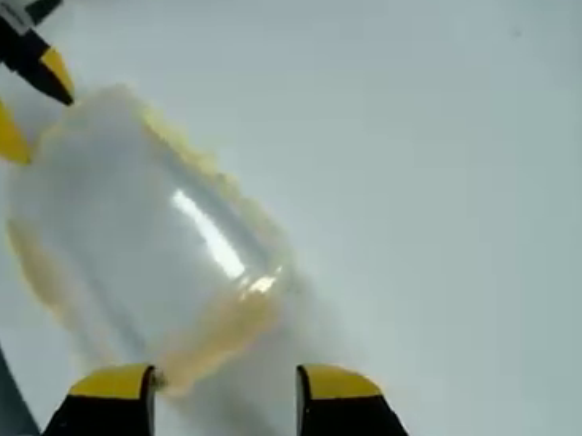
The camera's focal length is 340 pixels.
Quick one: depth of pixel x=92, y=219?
Maybe 0.231 m.
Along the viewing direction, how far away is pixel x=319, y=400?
The depth is 0.087 m.
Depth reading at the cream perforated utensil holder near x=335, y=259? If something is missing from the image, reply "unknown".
unknown
